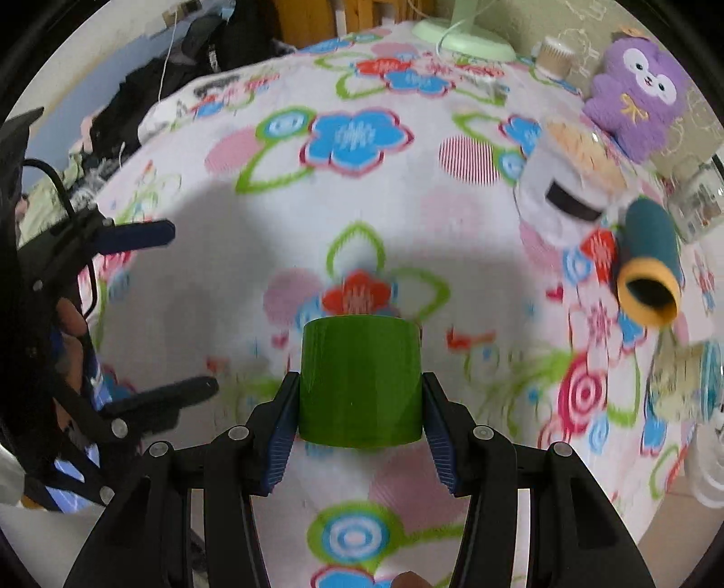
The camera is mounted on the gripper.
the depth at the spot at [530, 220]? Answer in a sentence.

The camera is separated from the spot at [530, 220] by 16.2 centimeters.

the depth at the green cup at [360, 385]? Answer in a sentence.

The camera is separated from the green cup at [360, 385] by 9.2 centimeters.

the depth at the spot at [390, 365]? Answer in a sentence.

The camera is separated from the spot at [390, 365] by 9.5 centimeters.

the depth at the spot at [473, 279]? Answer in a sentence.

The camera is separated from the spot at [473, 279] by 16.0 centimeters.

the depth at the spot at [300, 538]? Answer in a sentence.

The camera is separated from the spot at [300, 538] by 12.1 centimeters.

